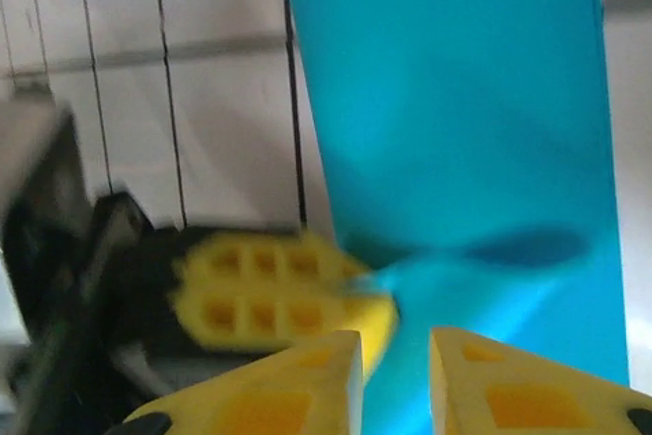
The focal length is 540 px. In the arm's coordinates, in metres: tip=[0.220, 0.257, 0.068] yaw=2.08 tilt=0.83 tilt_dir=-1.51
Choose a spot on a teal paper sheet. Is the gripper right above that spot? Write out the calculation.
Teal paper sheet: at (448, 6)
Spot straight below the gripper: (555, 270)
Error right in the picture ≈ -0.031 m
Error up in the picture ≈ 0.067 m
Picture right, in the arm's axes = (cos(yaw), sin(yaw)) = (cos(2.08), sin(2.08)) = (-0.487, 0.873)
Picture up, in the arm's axes = (-sin(yaw), cos(yaw)) = (-0.873, -0.487)
Move = error right × picture right + error up × picture up = -0.031 × (-0.487, 0.873) + 0.067 × (-0.873, -0.487) = (-0.043, -0.060) m
New position = tip + move = (0.220, 0.257) + (-0.043, -0.060) = (0.177, 0.197) m
Distance to move = √((-0.043)² + (-0.060)²) = 0.074 m
Lined up (within 0.02 m)? 0.074 ≥ 0.02, so no
